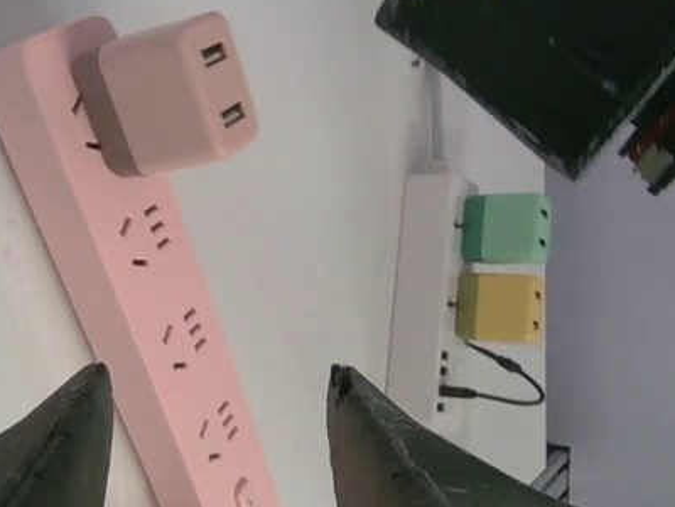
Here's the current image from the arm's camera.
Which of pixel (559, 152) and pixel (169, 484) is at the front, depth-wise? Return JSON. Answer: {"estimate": "pixel (559, 152)"}
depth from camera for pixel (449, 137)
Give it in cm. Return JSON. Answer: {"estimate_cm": 52.3}
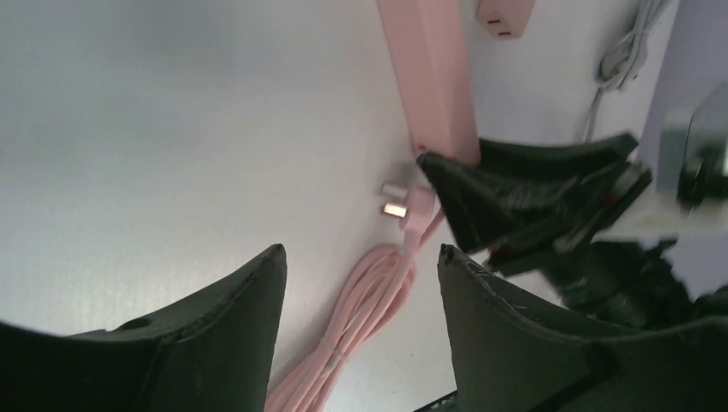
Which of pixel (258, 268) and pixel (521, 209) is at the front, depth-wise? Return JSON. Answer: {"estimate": "pixel (258, 268)"}
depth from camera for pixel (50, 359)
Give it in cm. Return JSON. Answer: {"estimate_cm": 4.1}
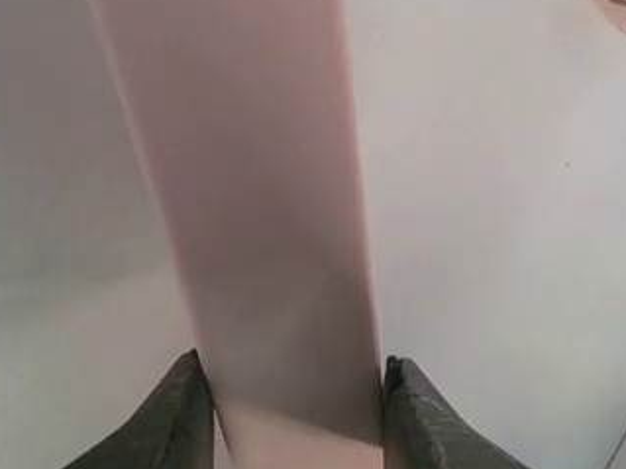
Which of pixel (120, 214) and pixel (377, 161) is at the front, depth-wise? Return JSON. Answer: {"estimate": "pixel (120, 214)"}
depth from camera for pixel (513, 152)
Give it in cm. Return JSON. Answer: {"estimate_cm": 24.2}
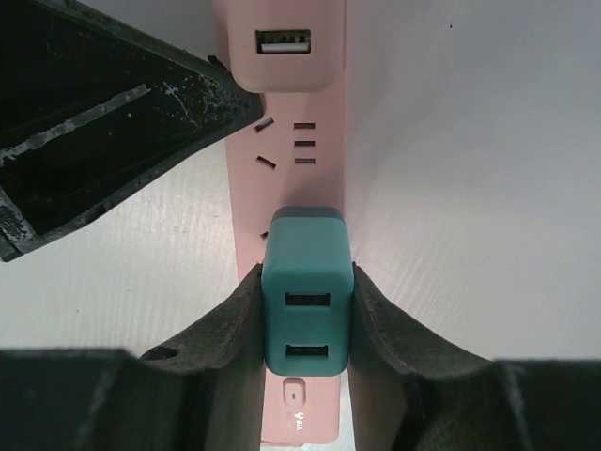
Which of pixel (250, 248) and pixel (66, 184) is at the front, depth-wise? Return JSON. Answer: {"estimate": "pixel (66, 184)"}
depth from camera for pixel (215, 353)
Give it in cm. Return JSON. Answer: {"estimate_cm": 7.4}
